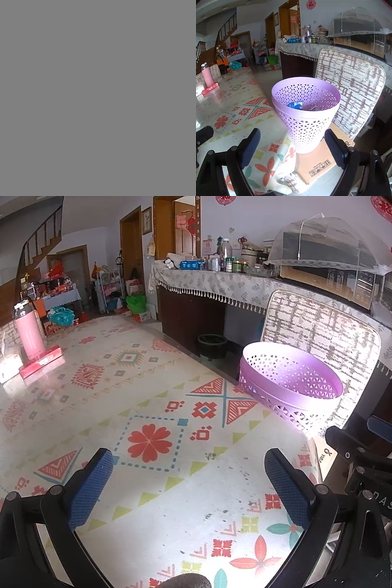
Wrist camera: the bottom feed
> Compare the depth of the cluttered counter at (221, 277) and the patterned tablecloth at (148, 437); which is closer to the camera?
The patterned tablecloth, it seems.
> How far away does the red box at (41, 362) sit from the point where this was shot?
It's 13.8 in away.
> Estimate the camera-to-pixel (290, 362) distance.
Looks like 15.8 in.
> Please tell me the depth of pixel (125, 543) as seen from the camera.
Its depth is about 4.6 in.
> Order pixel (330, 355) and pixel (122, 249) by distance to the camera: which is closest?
Closer: pixel (330, 355)
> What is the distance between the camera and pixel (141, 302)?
It's 110.5 in away.
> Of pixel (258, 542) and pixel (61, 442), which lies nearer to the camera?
Pixel (258, 542), I think.
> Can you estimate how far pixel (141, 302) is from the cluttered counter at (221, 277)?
roughly 89.0 in
